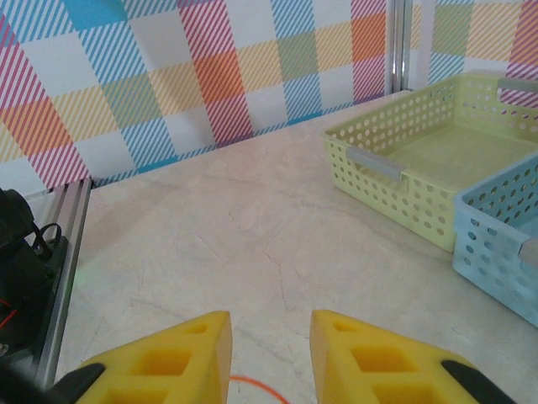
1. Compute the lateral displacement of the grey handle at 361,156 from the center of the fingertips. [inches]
Right by 4.1 inches.
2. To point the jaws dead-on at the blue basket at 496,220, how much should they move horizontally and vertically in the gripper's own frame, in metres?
Right by 0.168 metres, then down by 0.045 metres.
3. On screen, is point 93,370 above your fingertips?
No.
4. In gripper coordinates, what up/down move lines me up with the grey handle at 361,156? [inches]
Down by 1.7 inches.
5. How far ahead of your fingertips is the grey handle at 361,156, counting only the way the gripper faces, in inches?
11.2 inches.
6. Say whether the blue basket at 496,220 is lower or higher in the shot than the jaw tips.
Higher.
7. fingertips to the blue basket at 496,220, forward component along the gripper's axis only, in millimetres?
143 millimetres.
